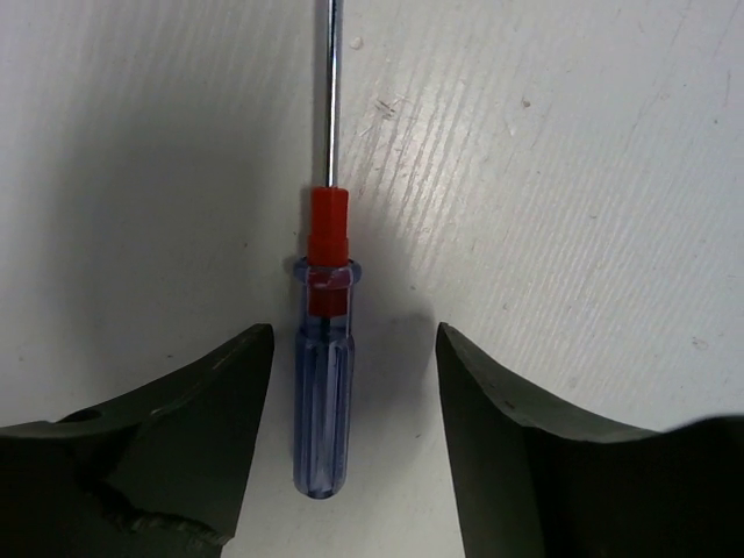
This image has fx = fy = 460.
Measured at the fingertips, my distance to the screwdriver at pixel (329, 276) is 27 millimetres.
